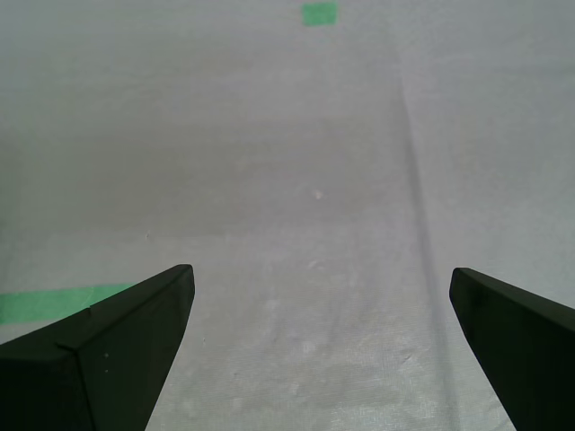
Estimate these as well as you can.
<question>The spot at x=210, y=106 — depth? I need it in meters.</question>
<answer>0.26 m</answer>
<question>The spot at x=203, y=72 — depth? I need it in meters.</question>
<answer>0.26 m</answer>
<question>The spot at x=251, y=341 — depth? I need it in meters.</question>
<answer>0.22 m</answer>
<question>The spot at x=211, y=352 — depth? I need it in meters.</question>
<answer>0.22 m</answer>
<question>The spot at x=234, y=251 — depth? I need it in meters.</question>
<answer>0.23 m</answer>
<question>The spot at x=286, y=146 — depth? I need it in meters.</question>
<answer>0.25 m</answer>
